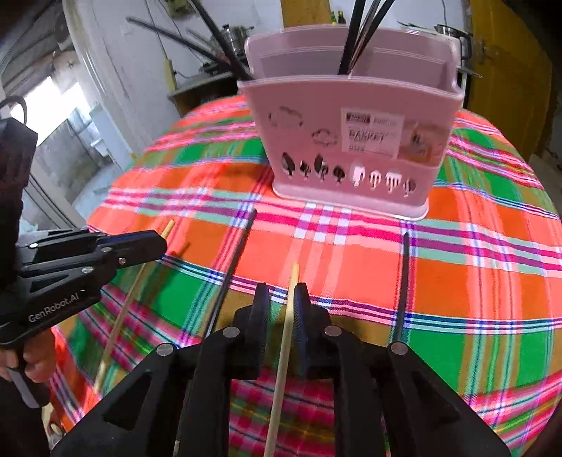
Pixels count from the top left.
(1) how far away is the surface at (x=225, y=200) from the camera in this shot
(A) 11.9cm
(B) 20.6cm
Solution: B
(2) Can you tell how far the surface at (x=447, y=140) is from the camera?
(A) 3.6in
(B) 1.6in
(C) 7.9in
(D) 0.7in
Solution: A
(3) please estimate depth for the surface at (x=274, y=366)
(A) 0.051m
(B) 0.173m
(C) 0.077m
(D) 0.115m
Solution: D
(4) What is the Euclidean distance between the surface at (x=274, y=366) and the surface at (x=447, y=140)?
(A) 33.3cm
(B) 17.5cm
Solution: B
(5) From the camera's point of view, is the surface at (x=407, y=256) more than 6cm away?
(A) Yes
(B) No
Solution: A
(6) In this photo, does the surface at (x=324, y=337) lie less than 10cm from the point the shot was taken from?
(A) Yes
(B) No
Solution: A
